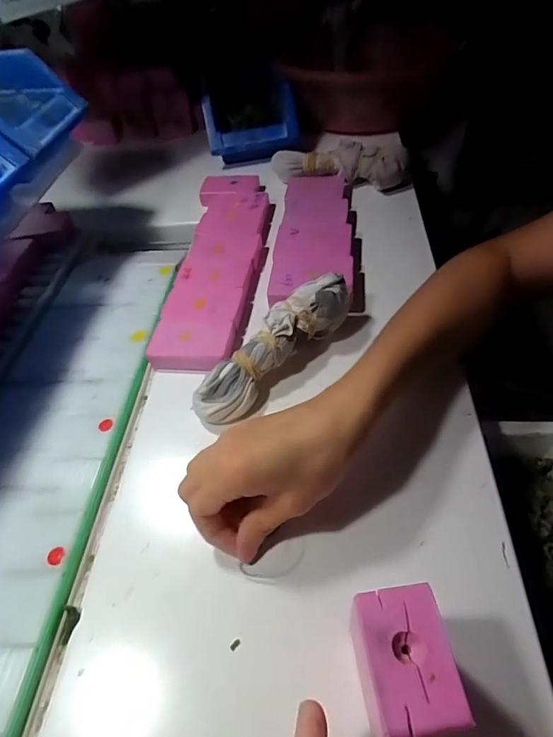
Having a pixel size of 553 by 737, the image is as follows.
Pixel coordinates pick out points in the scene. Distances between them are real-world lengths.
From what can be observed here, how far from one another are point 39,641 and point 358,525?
19.4 cm

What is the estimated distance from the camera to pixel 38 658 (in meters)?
0.239

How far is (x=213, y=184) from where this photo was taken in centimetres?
54.4

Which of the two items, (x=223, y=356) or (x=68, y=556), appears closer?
(x=68, y=556)

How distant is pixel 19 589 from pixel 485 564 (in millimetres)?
275

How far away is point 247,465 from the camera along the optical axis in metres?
0.236

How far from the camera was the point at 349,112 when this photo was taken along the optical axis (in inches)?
22.98

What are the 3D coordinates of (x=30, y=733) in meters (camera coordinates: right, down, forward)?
(-0.127, 0.188, 0.224)

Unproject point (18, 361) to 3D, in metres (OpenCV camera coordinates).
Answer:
(-0.232, -0.007, 0.393)

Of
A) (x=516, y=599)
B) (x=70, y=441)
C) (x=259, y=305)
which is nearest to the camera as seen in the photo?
(x=516, y=599)

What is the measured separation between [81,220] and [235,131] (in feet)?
0.753

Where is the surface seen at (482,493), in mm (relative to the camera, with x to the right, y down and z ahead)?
(132, 80, 280)

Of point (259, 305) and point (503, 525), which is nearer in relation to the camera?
point (503, 525)

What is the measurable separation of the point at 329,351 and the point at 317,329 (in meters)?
0.026

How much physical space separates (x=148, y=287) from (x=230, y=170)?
26.4cm

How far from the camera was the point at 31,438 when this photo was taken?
336mm

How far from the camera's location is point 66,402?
355mm

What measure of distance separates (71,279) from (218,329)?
8.04 inches

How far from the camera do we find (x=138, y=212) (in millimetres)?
560

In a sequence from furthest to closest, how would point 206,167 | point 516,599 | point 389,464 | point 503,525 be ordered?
1. point 206,167
2. point 389,464
3. point 503,525
4. point 516,599

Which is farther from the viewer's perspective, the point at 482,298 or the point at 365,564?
the point at 482,298

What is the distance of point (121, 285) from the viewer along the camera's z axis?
446 millimetres

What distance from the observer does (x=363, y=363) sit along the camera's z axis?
0.287m
